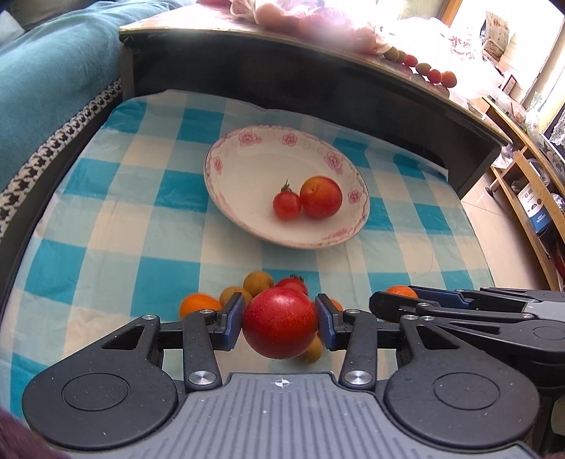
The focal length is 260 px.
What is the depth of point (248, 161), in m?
0.305
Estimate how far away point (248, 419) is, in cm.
4.5
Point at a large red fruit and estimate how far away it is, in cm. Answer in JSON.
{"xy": [280, 322], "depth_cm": 12.4}
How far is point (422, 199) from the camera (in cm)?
36.5
